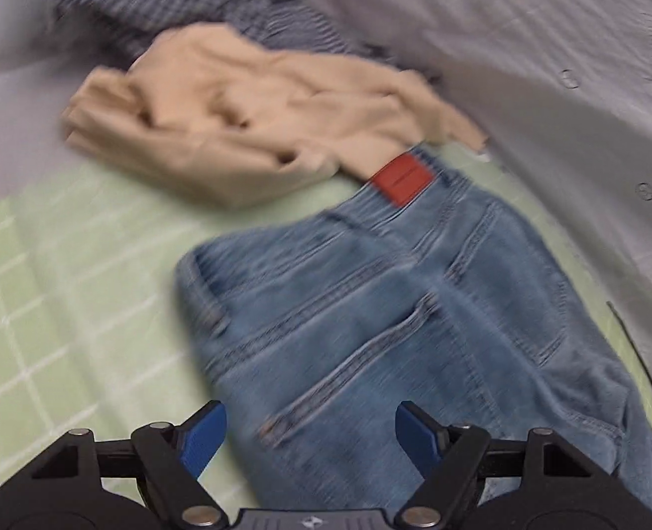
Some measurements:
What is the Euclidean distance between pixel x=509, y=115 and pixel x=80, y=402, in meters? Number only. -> 0.589
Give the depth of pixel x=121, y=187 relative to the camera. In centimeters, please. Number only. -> 23.2
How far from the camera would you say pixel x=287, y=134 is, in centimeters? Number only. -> 29.3
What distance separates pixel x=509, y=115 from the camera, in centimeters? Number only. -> 46.9
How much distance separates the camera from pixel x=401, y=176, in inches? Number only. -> 13.4
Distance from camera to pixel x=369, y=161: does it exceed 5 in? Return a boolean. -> True
